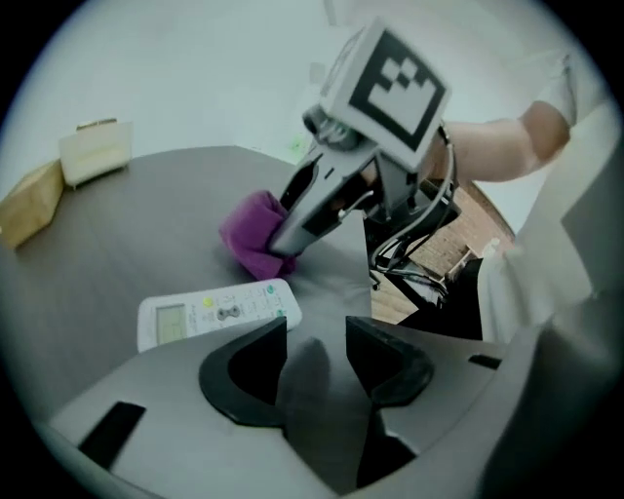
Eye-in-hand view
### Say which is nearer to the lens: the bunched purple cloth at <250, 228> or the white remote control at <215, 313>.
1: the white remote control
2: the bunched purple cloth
1

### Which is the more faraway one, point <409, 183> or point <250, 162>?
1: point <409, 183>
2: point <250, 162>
2

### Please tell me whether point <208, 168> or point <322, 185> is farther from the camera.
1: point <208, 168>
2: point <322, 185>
1

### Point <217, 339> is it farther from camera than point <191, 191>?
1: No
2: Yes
1

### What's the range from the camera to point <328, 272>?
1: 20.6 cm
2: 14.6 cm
1

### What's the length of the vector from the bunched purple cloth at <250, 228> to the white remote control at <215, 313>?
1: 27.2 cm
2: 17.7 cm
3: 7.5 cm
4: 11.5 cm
3

